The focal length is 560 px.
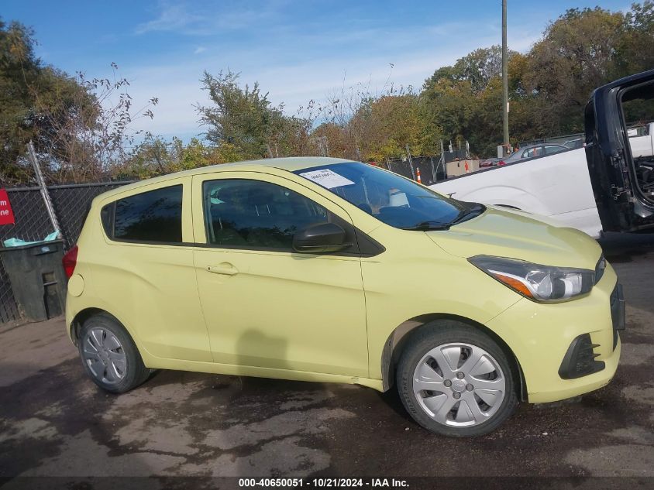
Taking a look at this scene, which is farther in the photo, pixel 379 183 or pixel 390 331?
pixel 379 183

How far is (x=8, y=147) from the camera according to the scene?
16.1 metres

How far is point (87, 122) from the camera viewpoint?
11206mm

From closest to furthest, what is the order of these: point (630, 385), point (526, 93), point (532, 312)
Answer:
point (532, 312) < point (630, 385) < point (526, 93)

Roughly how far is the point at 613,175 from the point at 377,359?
3871 mm

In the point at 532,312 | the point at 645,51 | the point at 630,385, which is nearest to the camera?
the point at 532,312

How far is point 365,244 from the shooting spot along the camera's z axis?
341cm

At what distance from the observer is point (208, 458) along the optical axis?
345 centimetres

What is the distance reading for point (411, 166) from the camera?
18248 mm

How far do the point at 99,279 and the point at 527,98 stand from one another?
172 ft

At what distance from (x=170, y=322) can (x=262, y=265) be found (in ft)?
3.19

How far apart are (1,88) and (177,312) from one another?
17.4 meters

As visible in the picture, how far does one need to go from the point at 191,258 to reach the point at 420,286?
1.70 meters

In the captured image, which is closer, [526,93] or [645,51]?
[645,51]

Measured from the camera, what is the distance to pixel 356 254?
342 centimetres

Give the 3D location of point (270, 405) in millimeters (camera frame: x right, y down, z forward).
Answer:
(-418, 1176, 4098)

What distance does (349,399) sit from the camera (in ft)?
13.3

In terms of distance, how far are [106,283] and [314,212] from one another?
190 cm

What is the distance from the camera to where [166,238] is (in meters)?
4.17

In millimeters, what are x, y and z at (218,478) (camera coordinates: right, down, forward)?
(-625, 1343, 3207)

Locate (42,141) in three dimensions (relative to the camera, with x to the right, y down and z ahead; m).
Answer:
(-7.01, -2.56, 13.76)

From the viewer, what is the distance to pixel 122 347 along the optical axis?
4458mm

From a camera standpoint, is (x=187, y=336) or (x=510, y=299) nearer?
(x=510, y=299)
